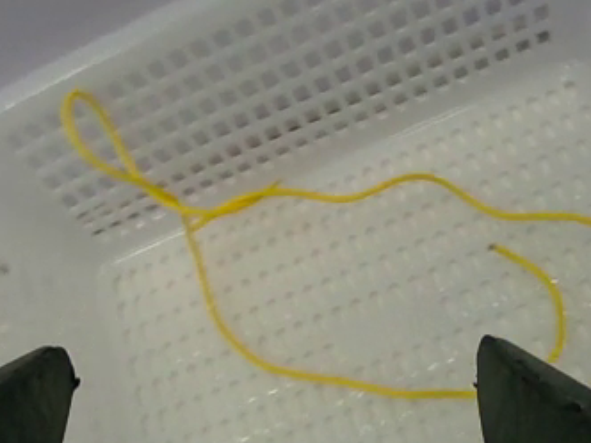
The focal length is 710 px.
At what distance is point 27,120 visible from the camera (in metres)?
0.31

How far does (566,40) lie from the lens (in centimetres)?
33.4

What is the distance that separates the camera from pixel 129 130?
1.054 feet

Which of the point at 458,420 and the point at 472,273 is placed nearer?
the point at 458,420

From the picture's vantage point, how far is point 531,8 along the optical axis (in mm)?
322

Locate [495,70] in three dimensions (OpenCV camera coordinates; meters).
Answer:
(0.096, -0.072, 0.341)

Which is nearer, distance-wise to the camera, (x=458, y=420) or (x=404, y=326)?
(x=458, y=420)

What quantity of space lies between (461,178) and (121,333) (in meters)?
0.18

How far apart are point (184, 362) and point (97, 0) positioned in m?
0.17

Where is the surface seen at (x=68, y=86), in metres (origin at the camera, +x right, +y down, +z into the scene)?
(-0.095, -0.057, 0.300)

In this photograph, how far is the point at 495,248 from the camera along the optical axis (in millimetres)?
312

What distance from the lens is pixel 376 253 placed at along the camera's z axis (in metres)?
0.33

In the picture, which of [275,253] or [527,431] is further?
[275,253]

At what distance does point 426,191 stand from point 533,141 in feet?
0.18

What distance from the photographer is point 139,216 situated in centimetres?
36.3

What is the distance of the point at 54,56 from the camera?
1.024 ft

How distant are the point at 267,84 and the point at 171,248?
101 millimetres
